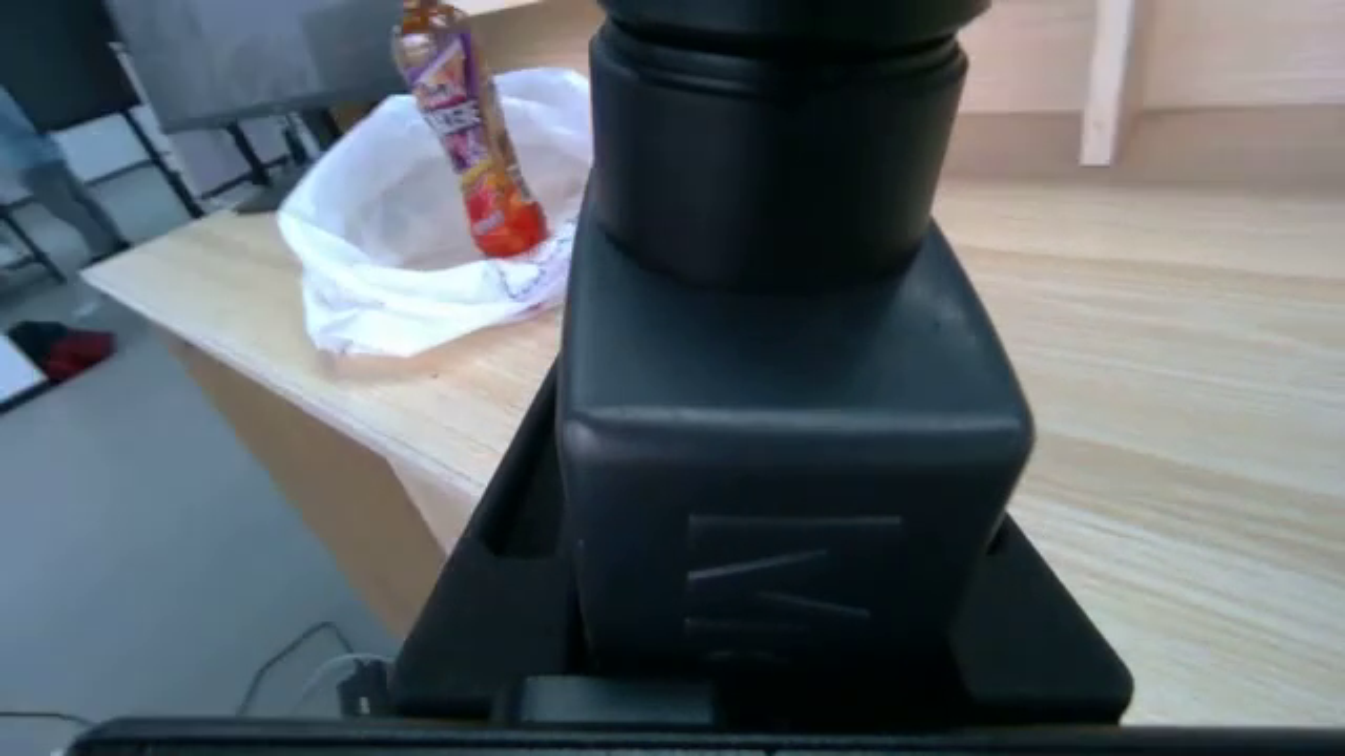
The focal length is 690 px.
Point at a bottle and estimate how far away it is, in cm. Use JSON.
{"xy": [436, 53], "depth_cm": 49.5}
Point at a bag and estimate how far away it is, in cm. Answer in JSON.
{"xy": [404, 286], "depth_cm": 49.7}
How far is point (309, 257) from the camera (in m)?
0.51
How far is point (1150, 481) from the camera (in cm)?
24.8
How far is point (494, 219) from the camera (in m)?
0.56
